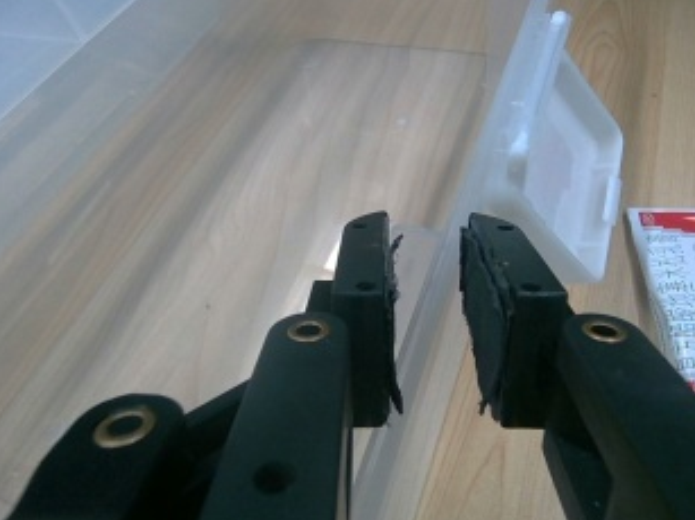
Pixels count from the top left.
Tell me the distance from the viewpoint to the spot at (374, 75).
12in.

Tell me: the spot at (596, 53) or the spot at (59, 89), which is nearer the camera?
The spot at (596, 53).

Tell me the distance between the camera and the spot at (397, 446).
7in.

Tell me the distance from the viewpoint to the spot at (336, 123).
11in.

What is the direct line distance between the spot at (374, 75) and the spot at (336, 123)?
2in.

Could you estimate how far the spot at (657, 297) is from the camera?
7in.

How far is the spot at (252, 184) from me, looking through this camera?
11in.

